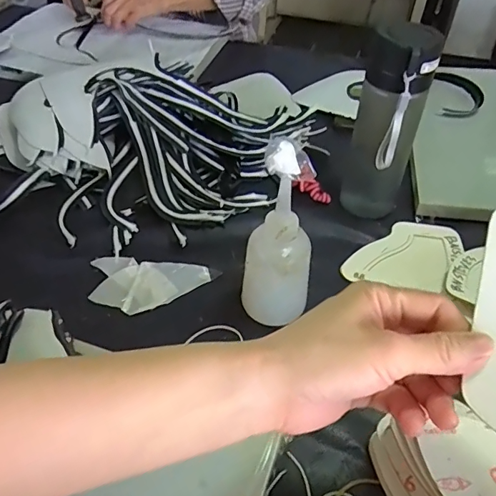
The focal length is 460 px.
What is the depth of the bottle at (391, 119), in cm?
51.3
